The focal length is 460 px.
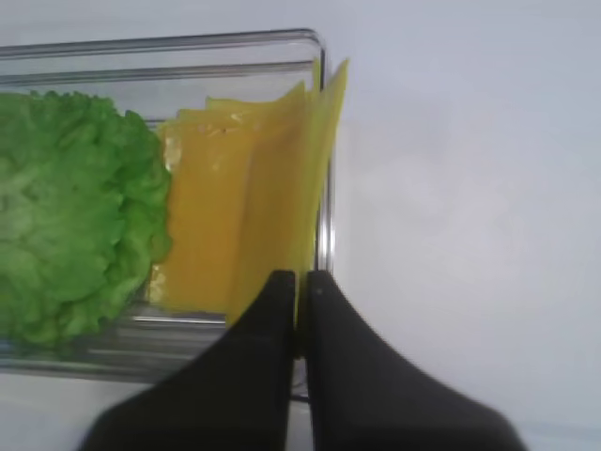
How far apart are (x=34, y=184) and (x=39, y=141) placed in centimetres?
2.1

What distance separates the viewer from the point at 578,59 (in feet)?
0.727

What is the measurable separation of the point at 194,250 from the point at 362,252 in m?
0.081

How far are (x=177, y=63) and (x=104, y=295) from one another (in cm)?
11.8

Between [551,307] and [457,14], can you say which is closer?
[551,307]

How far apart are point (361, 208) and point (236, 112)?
76 mm

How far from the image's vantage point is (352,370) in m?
0.070

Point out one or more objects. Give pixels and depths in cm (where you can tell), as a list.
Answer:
- lettuce (71,207): 21.3 cm
- cheese slice (283,189)

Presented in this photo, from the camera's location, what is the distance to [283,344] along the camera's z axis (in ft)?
0.269

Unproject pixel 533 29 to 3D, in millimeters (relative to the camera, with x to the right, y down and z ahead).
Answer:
(113, -89, 228)

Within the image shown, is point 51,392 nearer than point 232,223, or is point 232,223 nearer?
point 232,223

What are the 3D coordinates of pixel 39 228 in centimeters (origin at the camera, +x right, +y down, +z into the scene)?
(-12.1, 0.8, 21.3)

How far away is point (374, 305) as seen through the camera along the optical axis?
0.220 metres

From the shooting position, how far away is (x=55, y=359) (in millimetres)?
213

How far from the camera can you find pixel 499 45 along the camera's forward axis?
22.9cm

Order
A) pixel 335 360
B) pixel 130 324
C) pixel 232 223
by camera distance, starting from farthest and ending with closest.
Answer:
pixel 130 324 > pixel 232 223 > pixel 335 360

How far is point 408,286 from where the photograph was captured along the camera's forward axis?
0.219 meters

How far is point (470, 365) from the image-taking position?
0.209 metres
